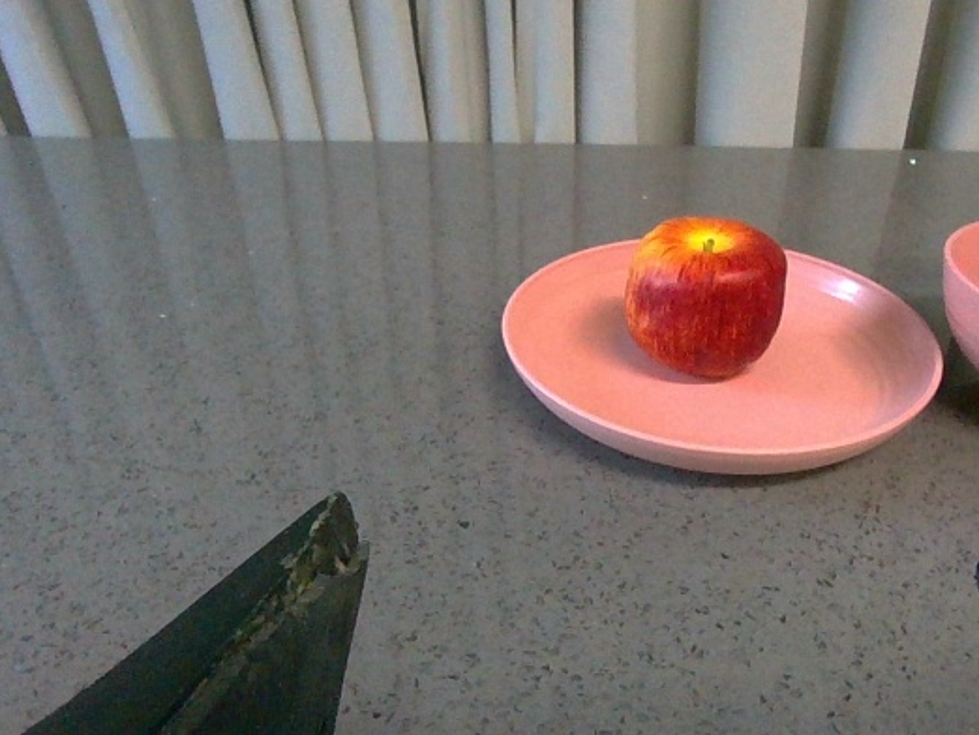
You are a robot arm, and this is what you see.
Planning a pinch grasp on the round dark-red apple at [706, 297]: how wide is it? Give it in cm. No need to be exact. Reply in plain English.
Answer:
A grasp on the round dark-red apple at [706, 297] requires a jaw opening of about 7 centimetres.
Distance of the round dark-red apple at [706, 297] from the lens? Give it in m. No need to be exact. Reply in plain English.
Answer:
The estimated depth of the round dark-red apple at [706, 297] from the camera is 0.31 metres.
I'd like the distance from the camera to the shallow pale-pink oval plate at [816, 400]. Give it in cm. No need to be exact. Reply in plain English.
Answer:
From where the picture was taken, the shallow pale-pink oval plate at [816, 400] is about 33 centimetres away.
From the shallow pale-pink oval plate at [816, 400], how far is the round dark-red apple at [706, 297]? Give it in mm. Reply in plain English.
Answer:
The round dark-red apple at [706, 297] lies at a distance from the shallow pale-pink oval plate at [816, 400] of about 74 millimetres.
